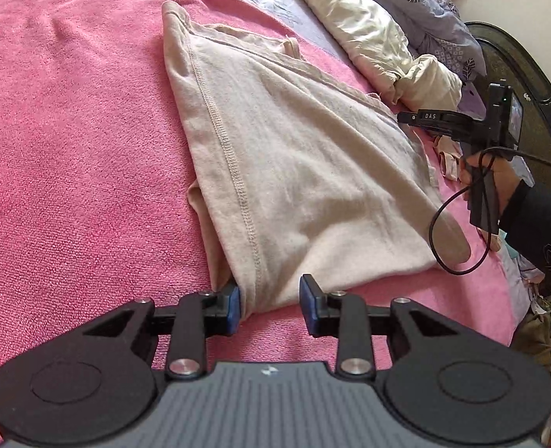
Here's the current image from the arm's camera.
> What's the distance to the pink blanket at (x=56, y=146) from the camera position? Reply in plain English.
Along the camera's viewing axis, the pink blanket at (x=56, y=146) is 116 millimetres out.
> Range to the surface at (x=396, y=86)? Reply in plain English.
From the lens, the surface at (x=396, y=86) is about 423 millimetres away.
> How far into the scene is the surface at (x=450, y=69), counting from the camera? Reply in plain English.
Relative to the camera, the surface at (x=450, y=69) sits at a depth of 952 millimetres.
> What is the depth value of the surface at (x=32, y=210)? Reply in plain English.
From where the picture was taken, the surface at (x=32, y=210) is about 101 millimetres away.
> Given 200 millimetres, is the surface at (x=463, y=268) nearer the camera than that?
No
> Roughly how far is the pink blanket at (x=56, y=146) from the surface at (x=150, y=436) in the actual scene? Reply in plain English.
The distance separating the pink blanket at (x=56, y=146) and the surface at (x=150, y=436) is roughly 144 millimetres.
> Between the surface at (x=150, y=436) and the surface at (x=88, y=85), how much farther out is the latter? Reply in plain English.
The front-to-back separation from the surface at (x=150, y=436) back to the surface at (x=88, y=85) is 99 millimetres.
> How far does the camera sit from the surface at (x=398, y=106)? Reply in plain English.
The camera's distance to the surface at (x=398, y=106) comes out to 466 millimetres.
